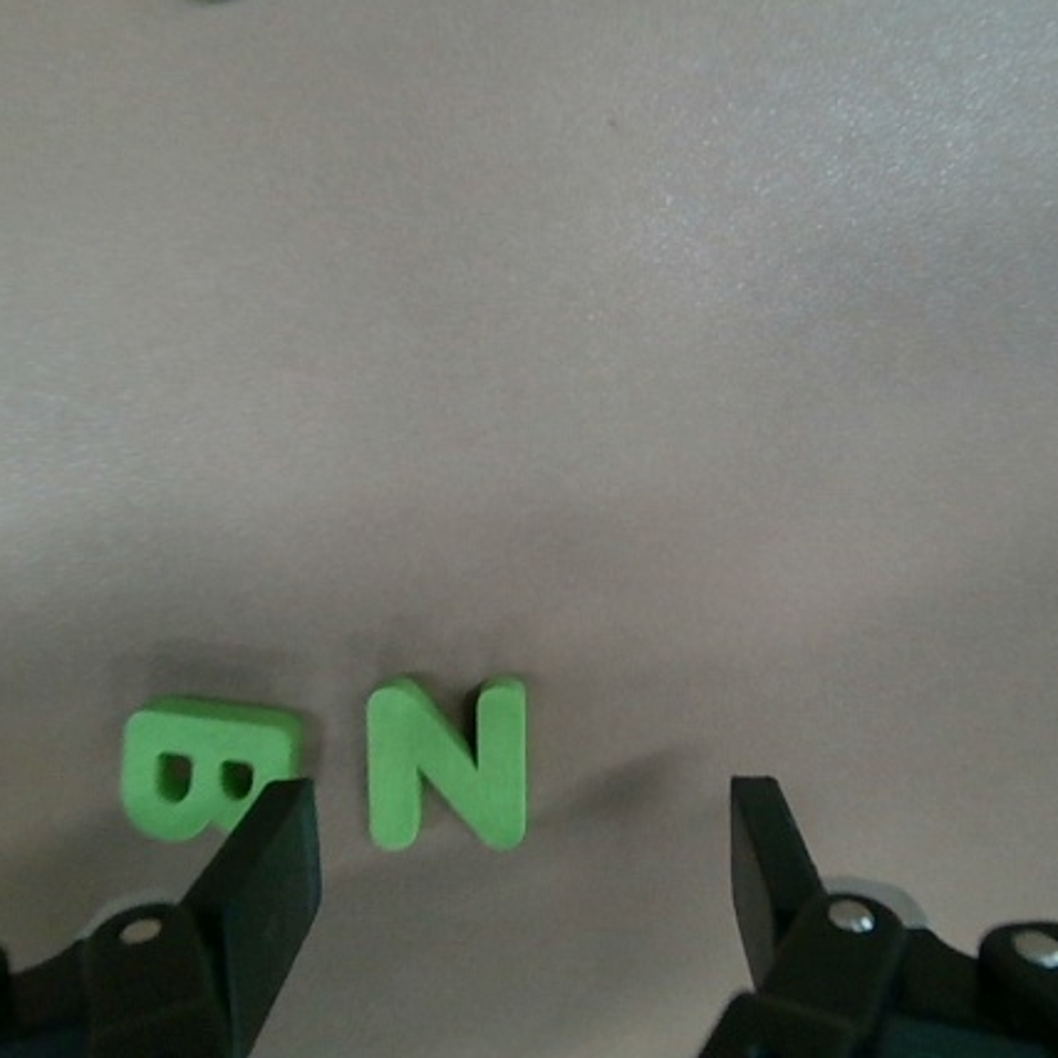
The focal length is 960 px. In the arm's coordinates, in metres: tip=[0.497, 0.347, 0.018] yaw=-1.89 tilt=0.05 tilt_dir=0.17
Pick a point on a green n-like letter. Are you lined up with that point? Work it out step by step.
Green n-like letter: at (412, 747)
Where the gripper would land: (527, 783)
Offset right in the picture ≈ -0.021 m
Offset up in the picture ≈ 0.007 m
Picture right, in the arm's axes = (cos(yaw), sin(yaw)) = (cos(-1.89), sin(-1.89)) = (-0.314, -0.949)
Picture up, in the arm's axes = (-sin(yaw), cos(yaw)) = (0.949, -0.314)
Move = offset right × picture right + offset up × picture up = -0.021 × (-0.314, -0.949) + 0.007 × (0.949, -0.314) = (0.013, 0.018) m
New position = tip + move = (0.497, 0.347) + (0.013, 0.018) = (0.510, 0.365) m
Distance to move = √(0.013² + 0.018²) = 0.022 m
Lined up (within 0.02 m)? 0.022 ≥ 0.02, so no
